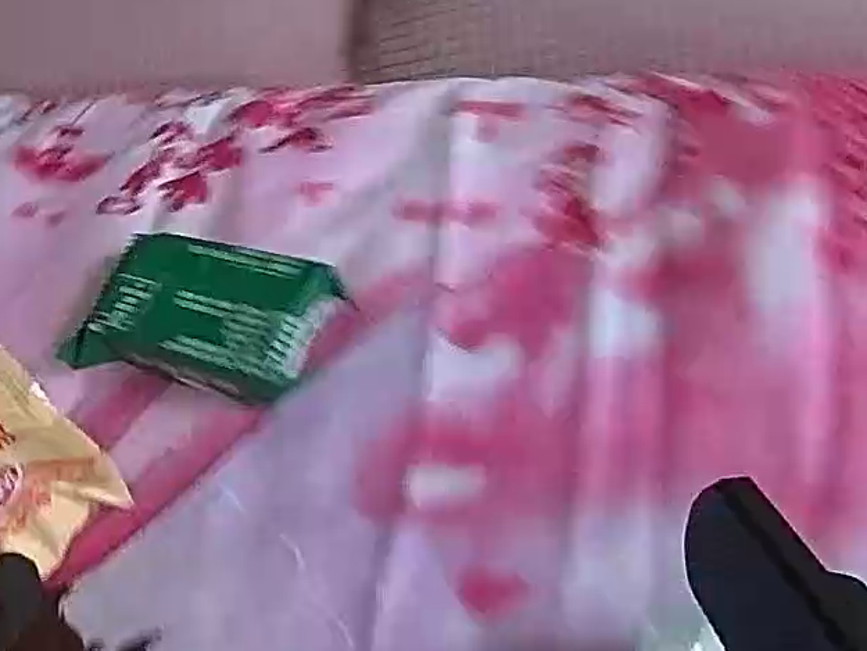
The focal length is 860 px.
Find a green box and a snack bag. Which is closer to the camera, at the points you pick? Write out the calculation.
Green box: at (204, 315), depth ≈ 24.0 cm
Snack bag: at (10, 458), depth ≈ 21.3 cm
Depths: 21.3 < 24.0
Closer to the camera: snack bag
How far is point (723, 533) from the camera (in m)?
0.094
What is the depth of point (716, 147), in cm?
25.7
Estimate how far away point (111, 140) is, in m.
0.336
